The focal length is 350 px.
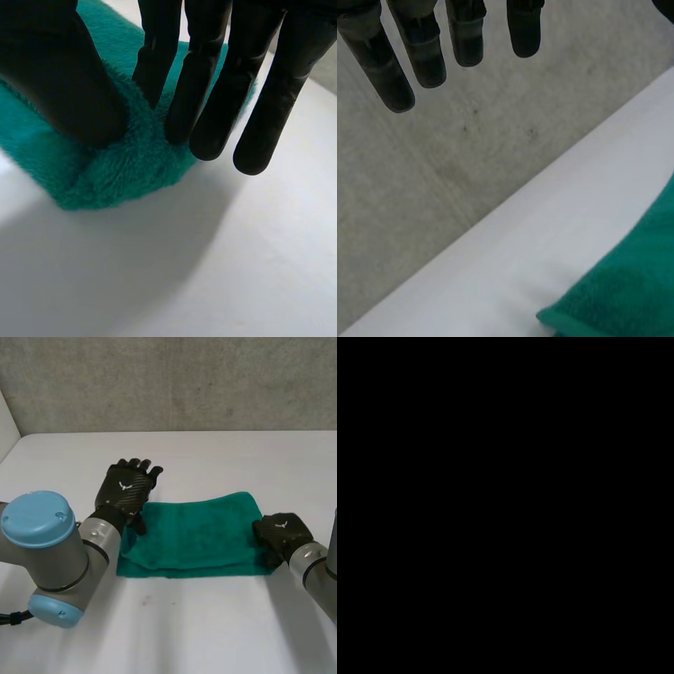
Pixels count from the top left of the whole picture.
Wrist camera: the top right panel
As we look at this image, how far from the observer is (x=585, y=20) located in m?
0.777

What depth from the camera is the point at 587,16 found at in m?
0.779

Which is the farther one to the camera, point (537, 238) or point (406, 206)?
point (406, 206)

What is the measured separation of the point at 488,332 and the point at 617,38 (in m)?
0.708

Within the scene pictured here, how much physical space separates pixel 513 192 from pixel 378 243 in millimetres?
254

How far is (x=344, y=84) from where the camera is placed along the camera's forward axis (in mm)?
591

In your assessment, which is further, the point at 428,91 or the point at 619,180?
the point at 428,91

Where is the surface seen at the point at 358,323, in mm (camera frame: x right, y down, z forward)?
(-226, 241, 550)

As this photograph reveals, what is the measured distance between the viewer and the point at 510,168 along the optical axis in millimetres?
688

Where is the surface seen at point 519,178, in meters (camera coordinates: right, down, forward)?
(0.027, 0.020, 0.692)

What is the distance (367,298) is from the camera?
57.7cm

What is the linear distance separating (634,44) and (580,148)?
0.322 m

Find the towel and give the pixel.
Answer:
[670,331]

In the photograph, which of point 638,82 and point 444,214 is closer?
point 444,214

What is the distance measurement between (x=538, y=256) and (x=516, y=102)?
1.199ft

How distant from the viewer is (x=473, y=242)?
22.56 inches

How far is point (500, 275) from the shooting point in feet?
1.413

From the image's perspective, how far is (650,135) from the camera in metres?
0.580
